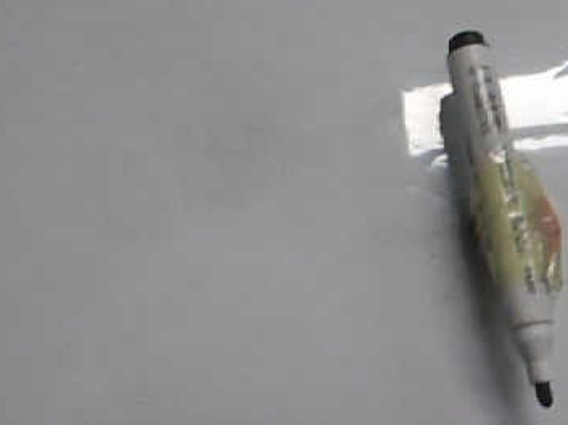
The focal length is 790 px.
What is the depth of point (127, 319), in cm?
26.3
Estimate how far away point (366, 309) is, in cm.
26.8
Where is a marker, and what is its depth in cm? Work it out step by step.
Position in the image: (509, 203)
Edges: (450, 40), (553, 326)
Size in pixels = sqrt((553 - 450)^2 + (326 - 40)^2) = 304 px
True size: about 10.4 cm
Distance from the camera = focal length * true size / size in pixels = 790 * 10.4 / 304 = 27.0 cm
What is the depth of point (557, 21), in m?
0.299
